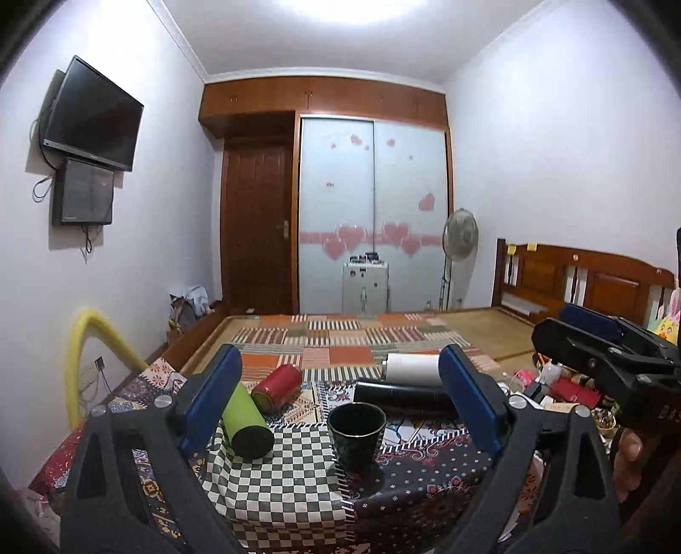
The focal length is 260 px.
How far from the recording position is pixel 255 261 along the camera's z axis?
2.58 meters

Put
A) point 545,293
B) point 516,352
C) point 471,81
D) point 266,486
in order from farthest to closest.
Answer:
point 471,81
point 545,293
point 516,352
point 266,486

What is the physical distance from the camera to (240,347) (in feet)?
3.45

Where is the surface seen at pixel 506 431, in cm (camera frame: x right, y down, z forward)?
(5.7, 5.4, 6.4)

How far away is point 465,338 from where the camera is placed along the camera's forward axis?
1133 millimetres

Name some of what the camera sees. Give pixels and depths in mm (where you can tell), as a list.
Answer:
- white flask [410, 368]: 431 mm
- patchwork mat [341, 340]: 1159 mm
- dark green cup [357, 435]
- red bottle [279, 386]: 411 mm
- black flask [404, 399]: 373 mm
- green bottle [246, 419]: 294 mm

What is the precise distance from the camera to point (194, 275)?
2065mm

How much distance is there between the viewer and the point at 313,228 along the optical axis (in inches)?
84.74

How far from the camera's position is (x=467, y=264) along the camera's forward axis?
6.658 ft

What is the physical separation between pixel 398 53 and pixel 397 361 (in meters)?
2.32

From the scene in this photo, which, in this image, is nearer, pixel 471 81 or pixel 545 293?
pixel 545 293

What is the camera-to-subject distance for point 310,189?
211.0 cm

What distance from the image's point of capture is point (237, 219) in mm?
2513

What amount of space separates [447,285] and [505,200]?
0.97 meters

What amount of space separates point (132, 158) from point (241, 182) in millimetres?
1538

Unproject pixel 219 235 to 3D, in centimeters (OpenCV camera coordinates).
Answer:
(-126.5, -41.6, 251.1)

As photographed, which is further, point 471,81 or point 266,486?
point 471,81

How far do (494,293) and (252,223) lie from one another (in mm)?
2297
